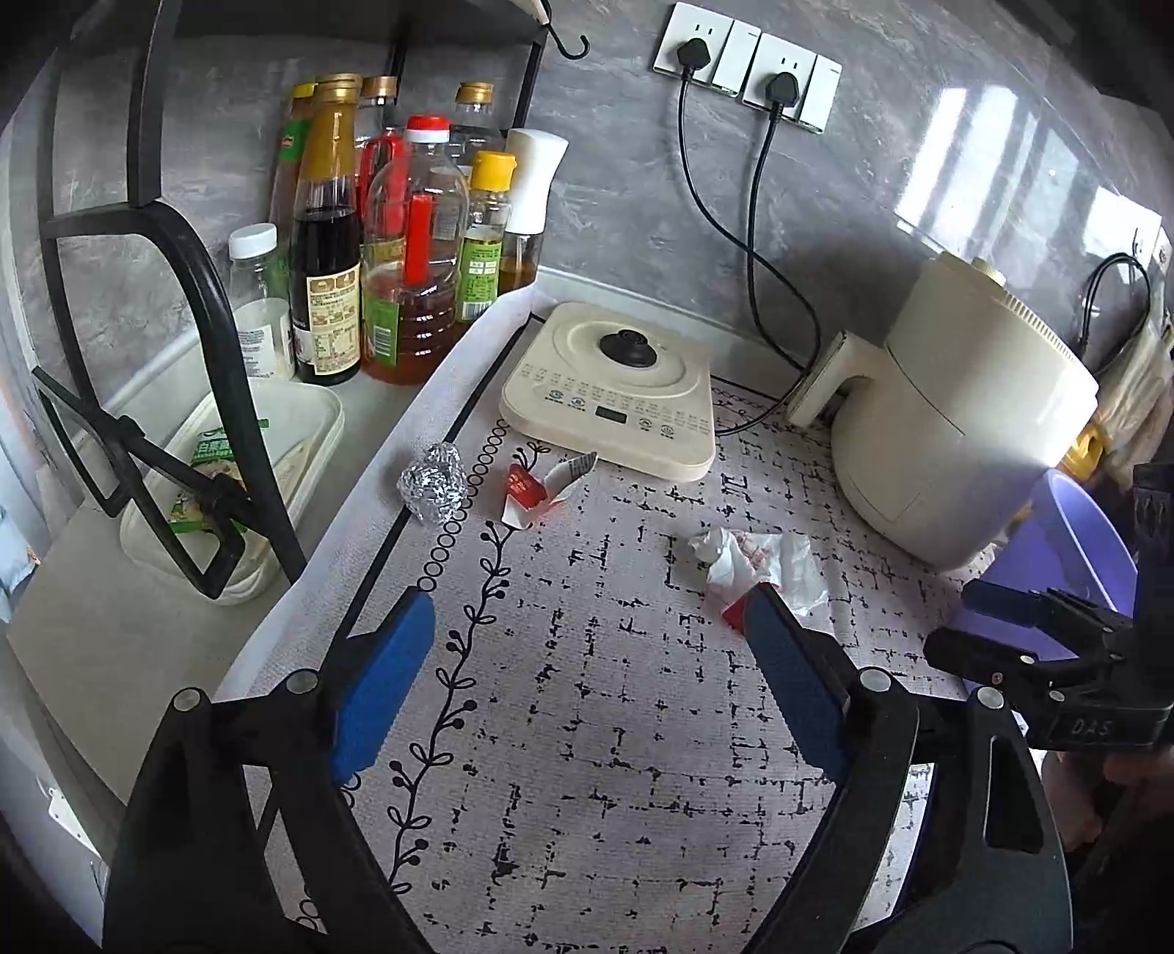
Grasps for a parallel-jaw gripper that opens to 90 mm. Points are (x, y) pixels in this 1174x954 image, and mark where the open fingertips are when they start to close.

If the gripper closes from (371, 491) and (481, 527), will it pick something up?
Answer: No

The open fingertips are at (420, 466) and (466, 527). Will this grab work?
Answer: Yes

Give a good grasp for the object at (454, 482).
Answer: [[389, 524], [479, 475]]

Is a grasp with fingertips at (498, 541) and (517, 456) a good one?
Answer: Yes

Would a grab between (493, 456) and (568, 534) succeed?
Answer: Yes

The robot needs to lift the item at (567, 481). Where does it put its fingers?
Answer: [[490, 484], [592, 511]]

